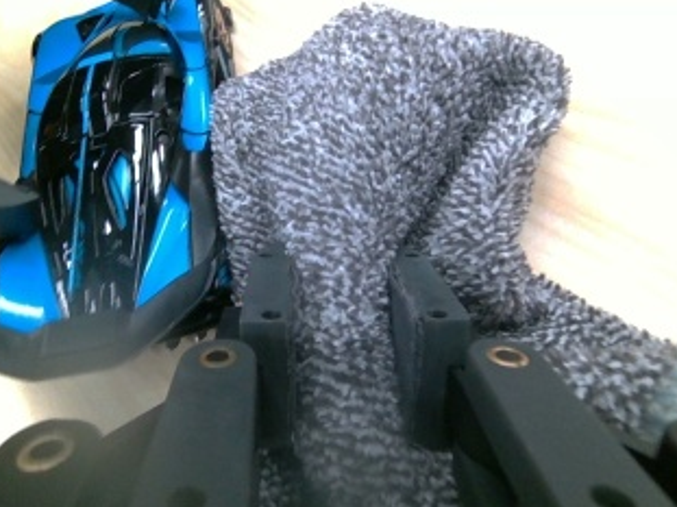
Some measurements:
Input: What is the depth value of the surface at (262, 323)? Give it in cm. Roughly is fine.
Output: 7 centimetres.
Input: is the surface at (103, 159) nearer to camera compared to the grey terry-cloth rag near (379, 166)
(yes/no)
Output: No.
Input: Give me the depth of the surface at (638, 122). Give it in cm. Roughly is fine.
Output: 14 centimetres.
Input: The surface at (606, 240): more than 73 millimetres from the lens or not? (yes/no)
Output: Yes.
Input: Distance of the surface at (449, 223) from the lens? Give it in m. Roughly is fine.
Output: 0.09 metres.
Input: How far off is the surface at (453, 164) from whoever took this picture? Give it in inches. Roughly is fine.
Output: 4 inches.
